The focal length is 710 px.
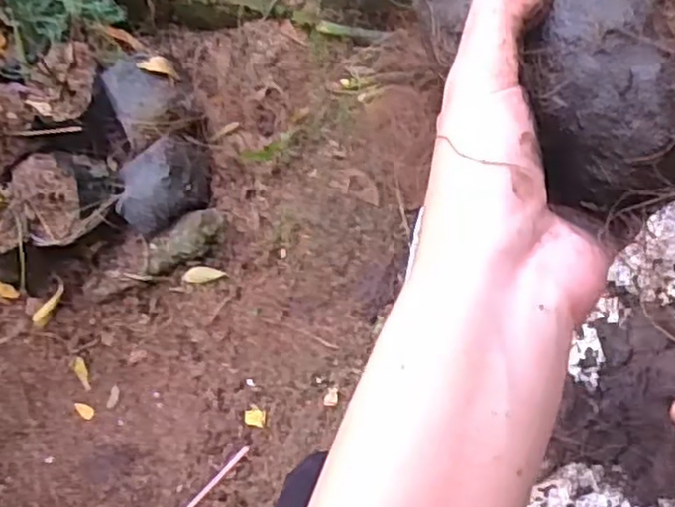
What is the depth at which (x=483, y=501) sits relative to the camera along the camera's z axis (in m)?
0.183

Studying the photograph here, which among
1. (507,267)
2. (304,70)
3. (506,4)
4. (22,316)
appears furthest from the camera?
(22,316)

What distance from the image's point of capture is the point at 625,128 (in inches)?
8.57

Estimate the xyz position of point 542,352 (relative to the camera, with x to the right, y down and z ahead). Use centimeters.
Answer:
(5.7, 2.8, 19.0)

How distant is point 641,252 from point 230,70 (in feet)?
1.883

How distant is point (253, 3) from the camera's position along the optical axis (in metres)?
0.915

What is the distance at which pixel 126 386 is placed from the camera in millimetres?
1024

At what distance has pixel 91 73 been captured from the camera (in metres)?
0.976

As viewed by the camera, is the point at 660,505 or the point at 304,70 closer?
the point at 660,505

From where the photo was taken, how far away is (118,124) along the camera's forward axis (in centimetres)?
95.2

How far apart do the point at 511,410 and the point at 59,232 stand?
874mm

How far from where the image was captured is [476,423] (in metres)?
0.184

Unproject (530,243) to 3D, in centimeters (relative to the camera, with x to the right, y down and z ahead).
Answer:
(5.5, -0.3, 19.6)

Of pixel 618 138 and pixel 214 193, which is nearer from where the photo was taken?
pixel 618 138

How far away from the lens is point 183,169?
36.28 inches

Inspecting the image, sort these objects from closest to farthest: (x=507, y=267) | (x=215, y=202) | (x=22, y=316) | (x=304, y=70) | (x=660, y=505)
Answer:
(x=507, y=267), (x=660, y=505), (x=304, y=70), (x=215, y=202), (x=22, y=316)

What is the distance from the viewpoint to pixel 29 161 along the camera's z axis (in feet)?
3.130

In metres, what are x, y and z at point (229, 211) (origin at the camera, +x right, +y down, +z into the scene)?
(-0.138, -0.053, 0.966)

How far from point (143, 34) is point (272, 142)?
0.799 feet

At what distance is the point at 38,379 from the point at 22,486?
149 millimetres

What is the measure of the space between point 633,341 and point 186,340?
58.2cm

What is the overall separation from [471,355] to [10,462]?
104.1cm

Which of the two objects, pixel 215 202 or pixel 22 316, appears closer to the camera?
pixel 215 202
